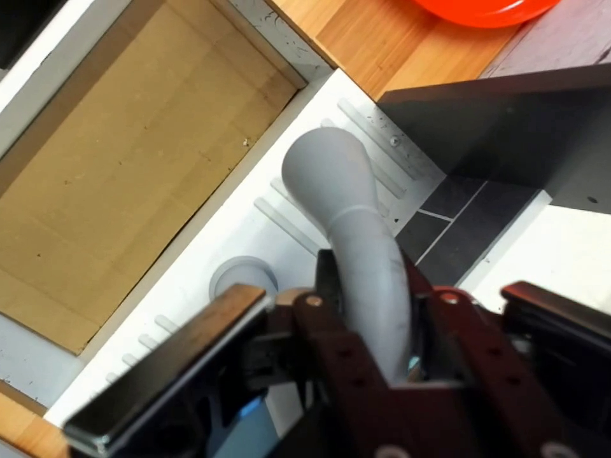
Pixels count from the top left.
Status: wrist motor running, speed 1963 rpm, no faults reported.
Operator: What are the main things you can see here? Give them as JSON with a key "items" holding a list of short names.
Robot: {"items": ["grey faucet", "white ridged panel", "cardboard-lined basin", "wood-look surface", "red-orange dish", "black tile-patterned surface", "robot gripper"]}
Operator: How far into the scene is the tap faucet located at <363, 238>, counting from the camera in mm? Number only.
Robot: 153
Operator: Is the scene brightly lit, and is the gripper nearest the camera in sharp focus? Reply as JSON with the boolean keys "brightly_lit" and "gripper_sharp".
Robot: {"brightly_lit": true, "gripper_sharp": false}
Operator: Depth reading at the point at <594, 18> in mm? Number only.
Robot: 271
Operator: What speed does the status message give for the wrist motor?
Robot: 1963 rpm
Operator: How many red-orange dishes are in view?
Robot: There is one red-orange dish, partly in view.
